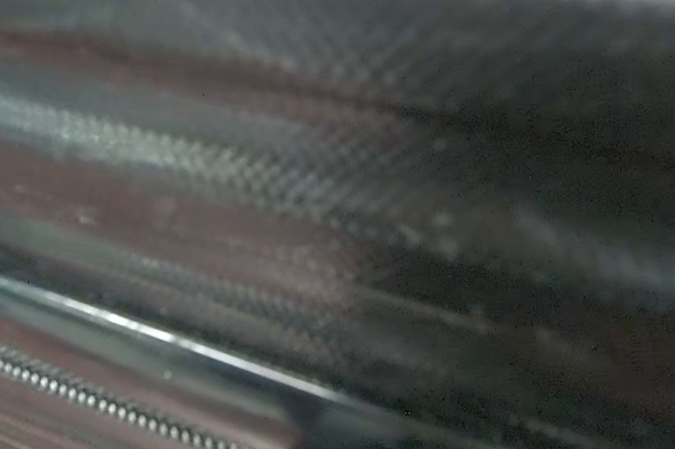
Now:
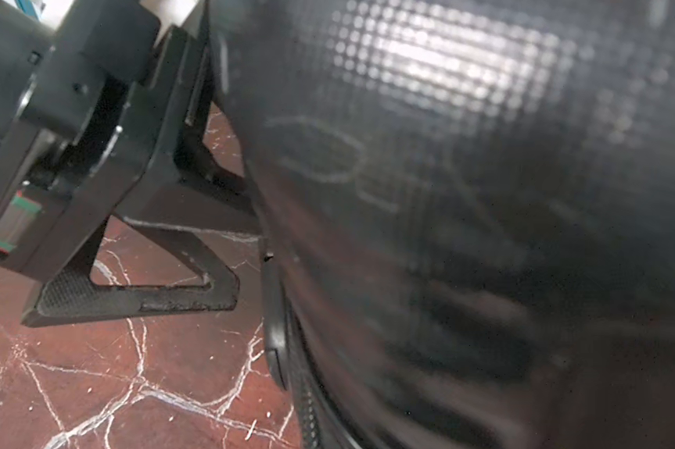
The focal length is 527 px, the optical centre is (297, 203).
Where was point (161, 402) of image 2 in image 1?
out of view
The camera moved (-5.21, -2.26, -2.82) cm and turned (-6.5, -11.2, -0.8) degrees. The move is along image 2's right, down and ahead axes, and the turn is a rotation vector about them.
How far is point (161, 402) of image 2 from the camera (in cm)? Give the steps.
Match in image 1: out of view, so can't triangulate
Depth by eye ≈ 26.7 cm
